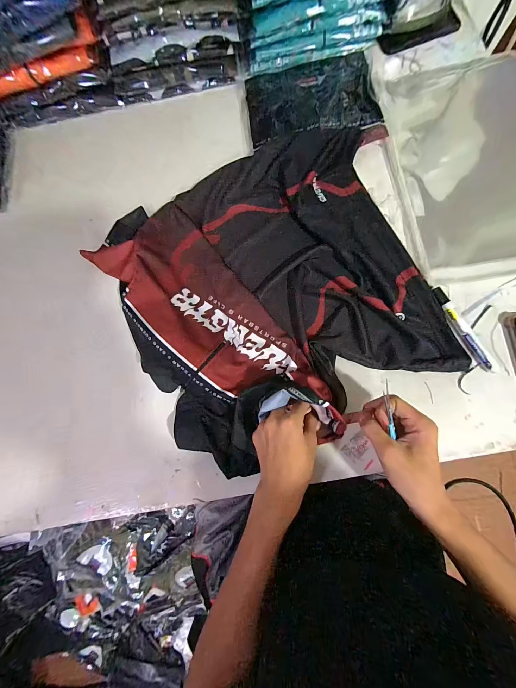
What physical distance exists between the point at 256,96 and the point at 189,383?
52.9 cm

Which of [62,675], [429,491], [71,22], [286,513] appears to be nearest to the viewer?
[429,491]

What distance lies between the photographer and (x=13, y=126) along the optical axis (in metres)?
0.499

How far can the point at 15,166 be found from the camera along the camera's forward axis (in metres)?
0.499

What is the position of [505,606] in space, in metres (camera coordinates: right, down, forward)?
(0.233, 0.246, 0.247)

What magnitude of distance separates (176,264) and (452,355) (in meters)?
0.441

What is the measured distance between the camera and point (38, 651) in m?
1.023

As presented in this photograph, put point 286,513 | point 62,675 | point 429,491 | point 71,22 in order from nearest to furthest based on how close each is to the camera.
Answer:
point 429,491
point 286,513
point 71,22
point 62,675

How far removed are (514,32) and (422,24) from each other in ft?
0.517

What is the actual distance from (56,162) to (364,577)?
854 mm

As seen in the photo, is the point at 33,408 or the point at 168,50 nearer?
the point at 168,50

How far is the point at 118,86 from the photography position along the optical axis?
482 millimetres

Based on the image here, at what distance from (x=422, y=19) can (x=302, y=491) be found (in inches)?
32.32

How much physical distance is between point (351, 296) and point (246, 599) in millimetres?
397

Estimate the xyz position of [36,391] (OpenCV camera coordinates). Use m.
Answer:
(-0.439, 0.094, 0.520)

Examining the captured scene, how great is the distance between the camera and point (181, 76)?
0.481 m

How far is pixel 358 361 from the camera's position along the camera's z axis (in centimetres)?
39.3

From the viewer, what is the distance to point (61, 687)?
3.335 feet

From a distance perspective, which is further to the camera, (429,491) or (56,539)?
(56,539)

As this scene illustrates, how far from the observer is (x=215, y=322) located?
0.424 m

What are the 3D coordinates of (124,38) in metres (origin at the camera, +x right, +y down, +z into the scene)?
(-0.219, -0.500, 0.430)

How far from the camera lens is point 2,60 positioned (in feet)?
1.380

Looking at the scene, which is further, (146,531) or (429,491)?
(146,531)
